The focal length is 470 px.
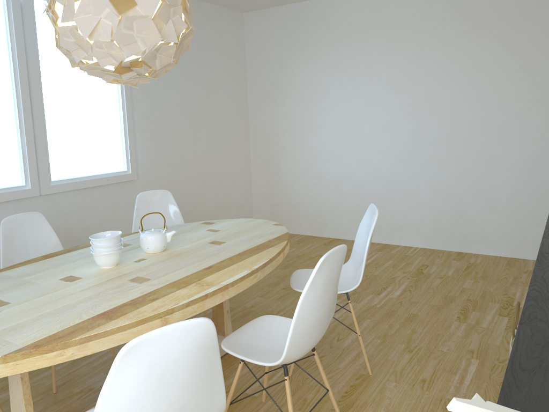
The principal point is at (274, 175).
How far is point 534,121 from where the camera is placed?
4282mm

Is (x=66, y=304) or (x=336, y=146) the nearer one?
(x=66, y=304)

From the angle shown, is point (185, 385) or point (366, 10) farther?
point (366, 10)

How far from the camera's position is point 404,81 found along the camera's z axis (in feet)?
15.9

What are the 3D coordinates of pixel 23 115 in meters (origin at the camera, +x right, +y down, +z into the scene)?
(-1.84, -0.45, 3.48)

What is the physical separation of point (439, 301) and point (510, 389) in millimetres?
2962

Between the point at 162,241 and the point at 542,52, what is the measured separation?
12.1ft

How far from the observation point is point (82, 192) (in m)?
3.97

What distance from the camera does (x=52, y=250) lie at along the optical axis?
2.97 meters

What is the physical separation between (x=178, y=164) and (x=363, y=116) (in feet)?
6.69

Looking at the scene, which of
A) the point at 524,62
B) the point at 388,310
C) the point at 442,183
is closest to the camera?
the point at 388,310

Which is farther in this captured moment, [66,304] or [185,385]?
[66,304]

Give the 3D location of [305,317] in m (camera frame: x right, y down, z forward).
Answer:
(0.12, 0.53, 1.78)

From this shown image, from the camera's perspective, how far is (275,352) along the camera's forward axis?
196 cm

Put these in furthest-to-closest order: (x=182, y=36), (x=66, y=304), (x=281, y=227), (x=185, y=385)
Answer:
(x=281, y=227)
(x=182, y=36)
(x=66, y=304)
(x=185, y=385)

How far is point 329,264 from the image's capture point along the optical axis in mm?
1798

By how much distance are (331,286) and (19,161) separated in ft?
9.02

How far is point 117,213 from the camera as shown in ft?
14.0

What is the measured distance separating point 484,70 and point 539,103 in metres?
0.56

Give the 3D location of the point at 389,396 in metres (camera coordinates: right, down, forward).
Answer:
(0.58, 1.10, 2.38)

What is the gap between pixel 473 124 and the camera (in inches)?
179

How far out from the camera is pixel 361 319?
10.8 feet

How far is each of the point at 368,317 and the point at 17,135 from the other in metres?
2.87
